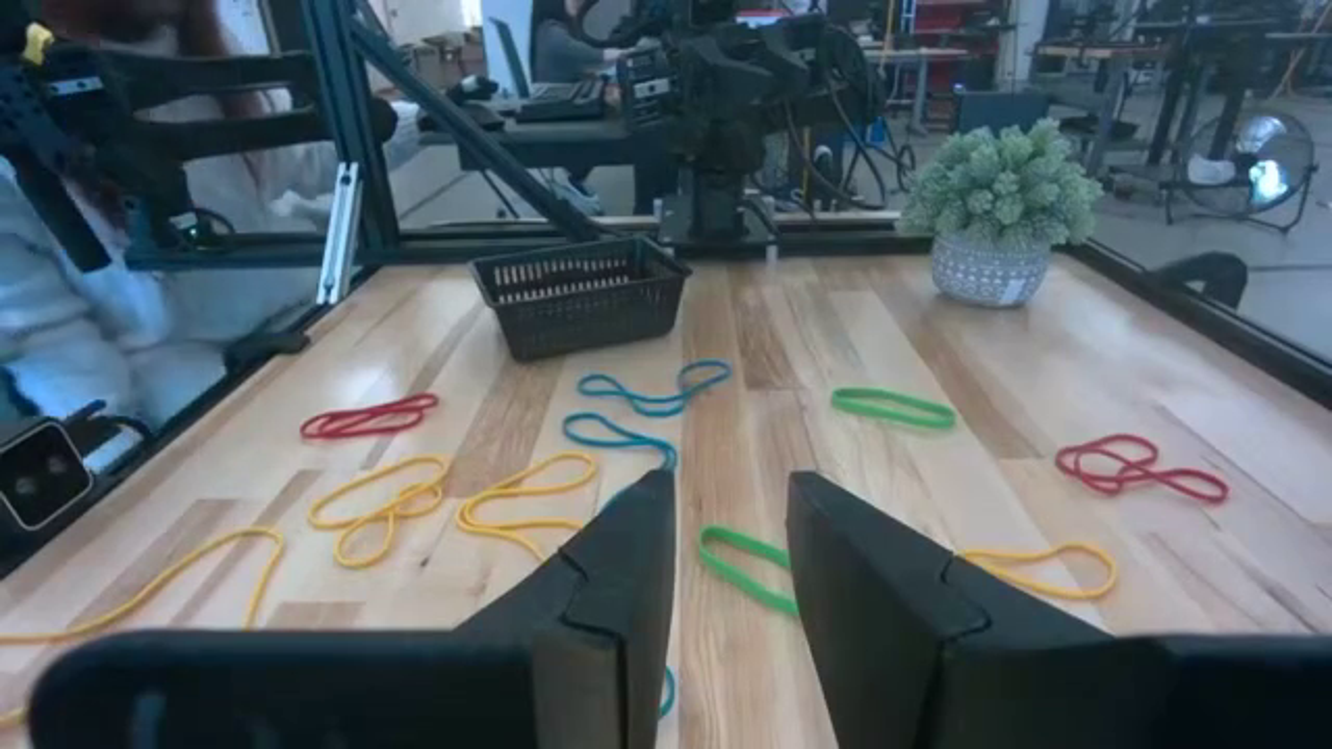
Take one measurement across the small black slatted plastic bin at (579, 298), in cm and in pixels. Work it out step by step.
Real size ≈ 14.2 cm
Opposite edges: (496, 311), (683, 280)
Apparent size = √((683 - 496)² + (311 - 280)²) = 190 px
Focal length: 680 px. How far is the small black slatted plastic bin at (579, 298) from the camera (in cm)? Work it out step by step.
Distance from the camera = focal length · real size / apparent size = 680 · 14.2 / 190 = 50.8 cm
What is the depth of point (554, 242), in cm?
72.5
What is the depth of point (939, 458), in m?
0.383
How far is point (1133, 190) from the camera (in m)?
3.734
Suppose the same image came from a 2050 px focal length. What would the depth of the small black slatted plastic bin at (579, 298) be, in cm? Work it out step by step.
Distance from the camera = focal length · real size / apparent size = 2050 · 14.2 / 190 = 153.2 cm
